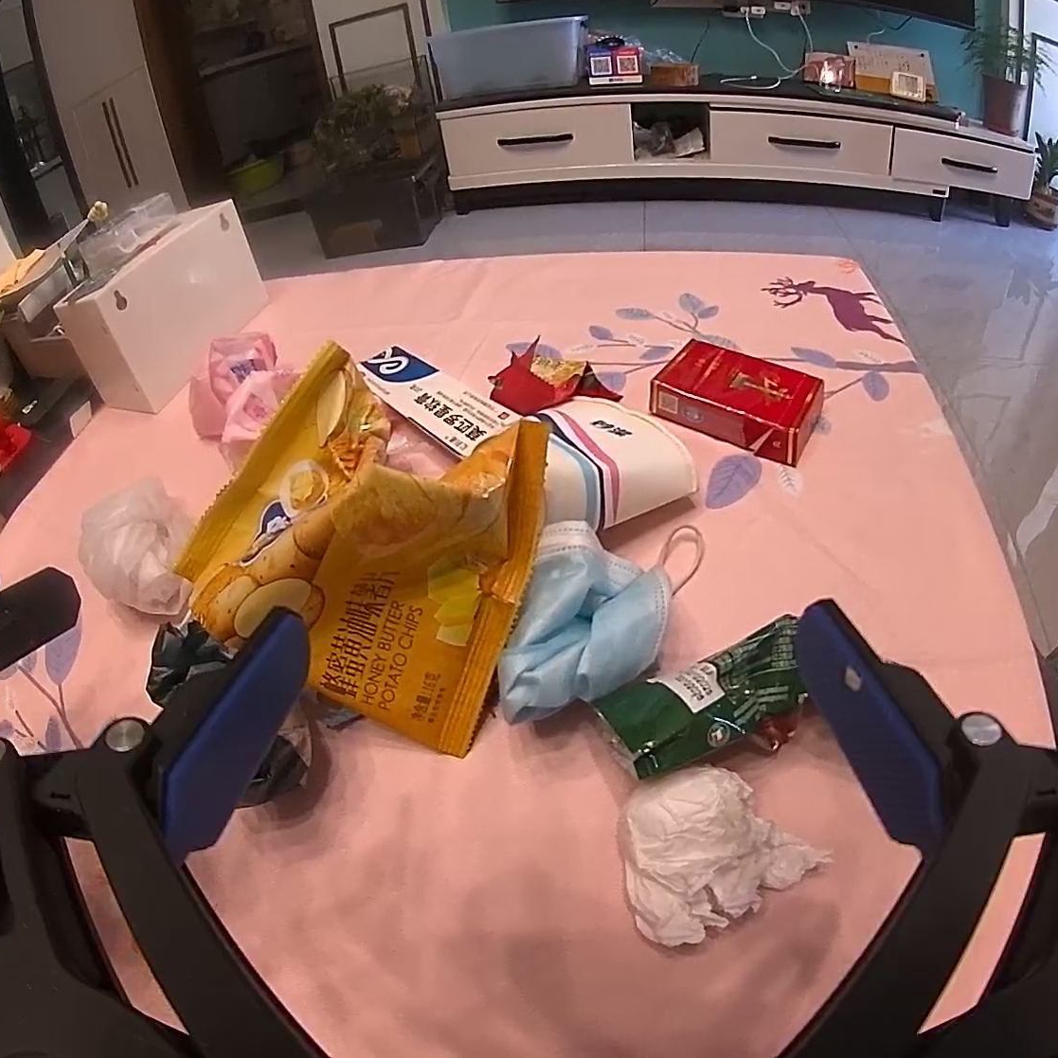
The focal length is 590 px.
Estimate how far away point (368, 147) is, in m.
1.815
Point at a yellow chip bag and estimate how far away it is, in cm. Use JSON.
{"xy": [376, 566], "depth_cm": 18.9}
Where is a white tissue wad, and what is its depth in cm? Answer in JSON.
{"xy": [698, 851], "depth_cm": 14.7}
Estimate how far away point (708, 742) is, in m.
0.159
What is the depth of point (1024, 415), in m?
0.894
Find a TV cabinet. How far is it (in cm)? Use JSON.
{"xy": [717, 145], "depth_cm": 162.4}
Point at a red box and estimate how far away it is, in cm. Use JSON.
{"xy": [741, 401], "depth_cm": 31.5}
